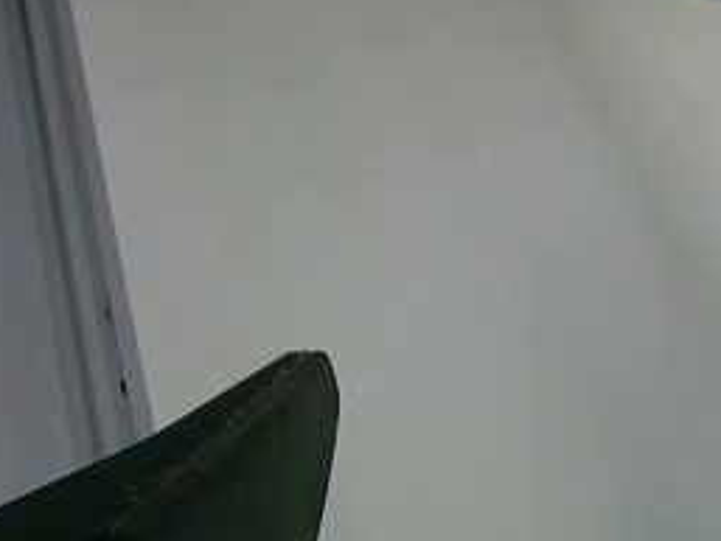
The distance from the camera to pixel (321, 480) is 148 mm.
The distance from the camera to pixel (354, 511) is 463 mm.
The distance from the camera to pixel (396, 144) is 515 mm.
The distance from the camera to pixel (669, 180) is 437 mm.
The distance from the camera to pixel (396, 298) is 487 mm.
